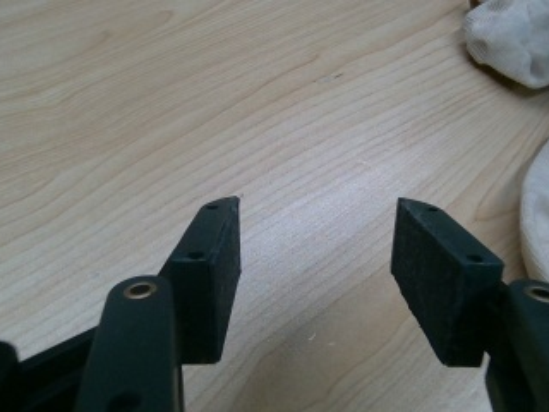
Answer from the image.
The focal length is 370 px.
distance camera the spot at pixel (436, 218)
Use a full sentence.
The camera's distance to the spot at pixel (436, 218) comes out to 8.7 centimetres.

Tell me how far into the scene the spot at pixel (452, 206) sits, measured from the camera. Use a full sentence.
The camera sees the spot at pixel (452, 206) at a depth of 16.2 centimetres.

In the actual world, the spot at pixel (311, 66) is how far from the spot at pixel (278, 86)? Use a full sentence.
The segment joining the spot at pixel (311, 66) and the spot at pixel (278, 86) has a length of 2.6 centimetres.

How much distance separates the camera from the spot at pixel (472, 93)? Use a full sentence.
As far as I can tell, the spot at pixel (472, 93) is 20.2 centimetres from the camera.

